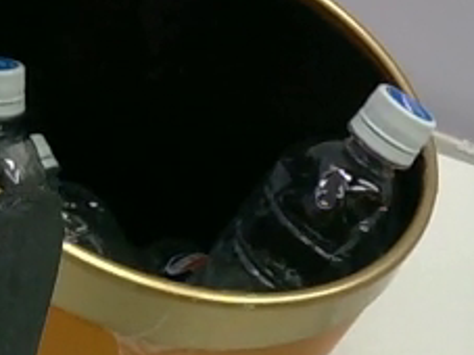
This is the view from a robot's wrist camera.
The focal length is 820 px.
(1) In this wrist-camera shot, is the blue-white cap at x=393, y=124 to the right or the left of the bin at x=180, y=57?
Solution: Right
(2) To reach the blue-white cap at x=393, y=124 in this image, which way should the bin at x=180, y=57 go vertically?
Solution: Down
(3) Is the width of the blue-white cap at x=393, y=124 over 1cm? Yes or no?
Solution: Yes
